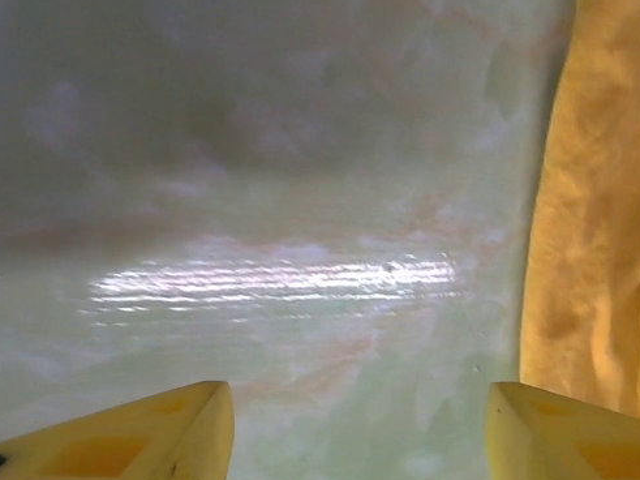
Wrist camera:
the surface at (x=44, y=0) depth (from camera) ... 10.1 cm
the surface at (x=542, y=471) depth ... 6.7 cm
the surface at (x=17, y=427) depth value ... 13.4 cm
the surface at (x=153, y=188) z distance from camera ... 12.1 cm
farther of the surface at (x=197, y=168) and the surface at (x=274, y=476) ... the surface at (x=274, y=476)
